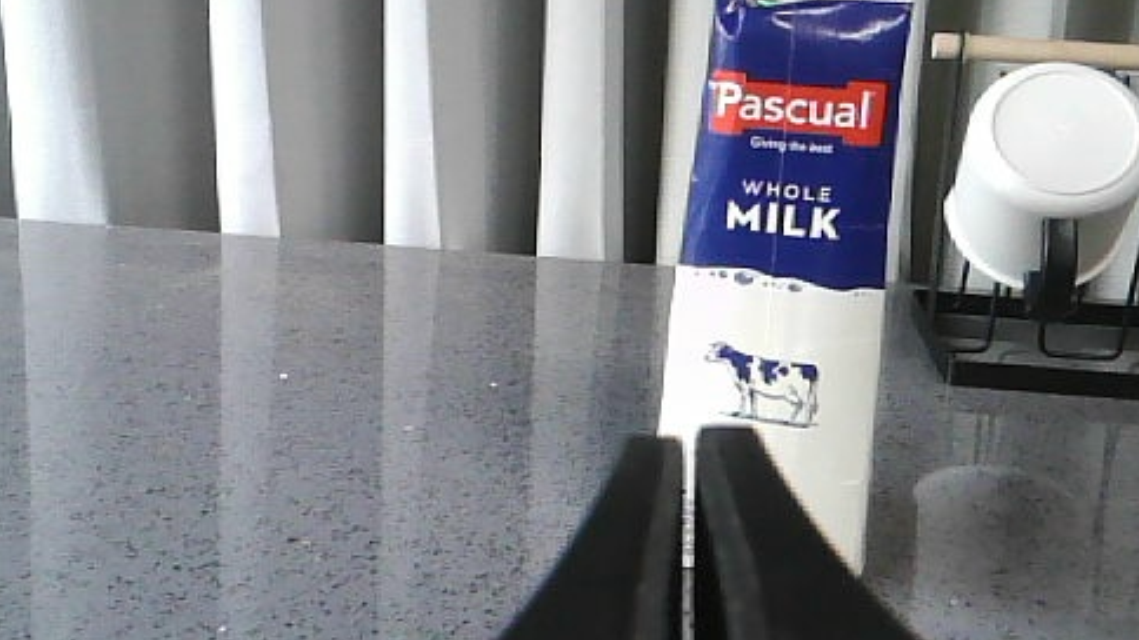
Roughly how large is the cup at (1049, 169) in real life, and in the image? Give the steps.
Actual size ≈ 11.6 cm
Endpoints: (1002, 282), (1091, 70)
Size in the image = √((1091 − 1002)² + (282 − 70)²) = 230 px
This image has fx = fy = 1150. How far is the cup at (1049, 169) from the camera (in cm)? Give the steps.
Distance from the camera = focal length × actual size / size in the image = 1150 × 11.6 / 230 = 58.0 cm
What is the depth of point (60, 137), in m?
0.794
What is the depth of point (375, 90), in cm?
81.6
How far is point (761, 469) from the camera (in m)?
0.106
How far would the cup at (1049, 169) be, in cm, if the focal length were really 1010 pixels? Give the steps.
Distance from the camera = focal length × actual size / size in the image = 1010 × 11.6 / 230 = 50.9 cm
